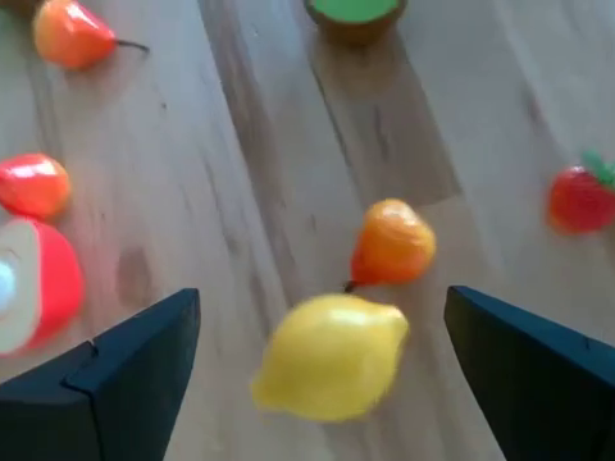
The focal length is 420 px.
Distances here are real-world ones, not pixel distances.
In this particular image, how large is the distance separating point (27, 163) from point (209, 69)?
0.311 feet

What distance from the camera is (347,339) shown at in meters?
0.137

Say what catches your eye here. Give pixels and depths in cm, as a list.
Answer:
- yellow lemon (331, 356): 13.6 cm
- orange pear-shaped fruit (392, 243): 15.7 cm

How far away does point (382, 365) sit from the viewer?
14.1cm

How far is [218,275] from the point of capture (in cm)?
18.6

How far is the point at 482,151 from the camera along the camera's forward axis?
0.602 ft

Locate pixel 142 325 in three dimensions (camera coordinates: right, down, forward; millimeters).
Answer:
(-32, 18, 78)

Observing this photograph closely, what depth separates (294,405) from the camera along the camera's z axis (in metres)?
0.142

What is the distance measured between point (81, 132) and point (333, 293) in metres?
0.150

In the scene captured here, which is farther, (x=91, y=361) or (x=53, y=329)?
(x=53, y=329)

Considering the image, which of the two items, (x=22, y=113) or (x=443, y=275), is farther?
(x=22, y=113)

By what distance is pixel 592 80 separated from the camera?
0.183m

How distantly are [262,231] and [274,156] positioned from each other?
3.5 cm

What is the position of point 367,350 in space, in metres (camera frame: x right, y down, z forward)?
(0.020, 0.040, 0.138)

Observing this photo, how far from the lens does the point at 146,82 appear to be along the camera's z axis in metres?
0.206

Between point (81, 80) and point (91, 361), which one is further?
point (81, 80)

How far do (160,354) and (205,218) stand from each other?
119 mm

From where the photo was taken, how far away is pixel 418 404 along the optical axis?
0.556 feet
